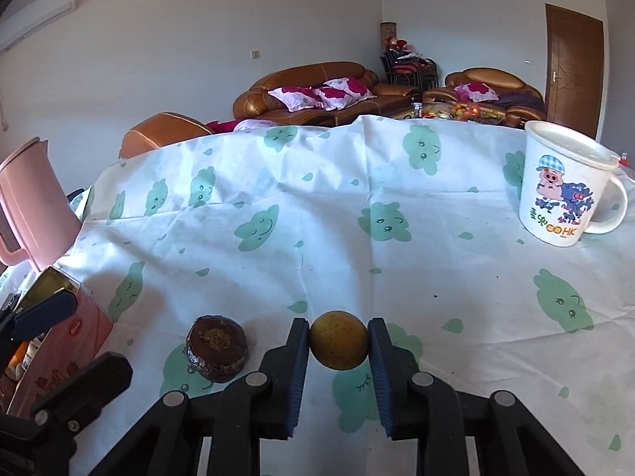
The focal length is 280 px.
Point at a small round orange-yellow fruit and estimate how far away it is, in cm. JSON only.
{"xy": [338, 336], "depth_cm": 10.9}
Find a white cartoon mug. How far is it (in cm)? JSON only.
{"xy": [563, 169], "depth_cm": 15.6}
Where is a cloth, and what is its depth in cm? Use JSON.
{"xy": [393, 220], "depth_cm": 24.6}
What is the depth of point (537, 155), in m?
0.175
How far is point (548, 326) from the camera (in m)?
0.142
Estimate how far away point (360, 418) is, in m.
0.118
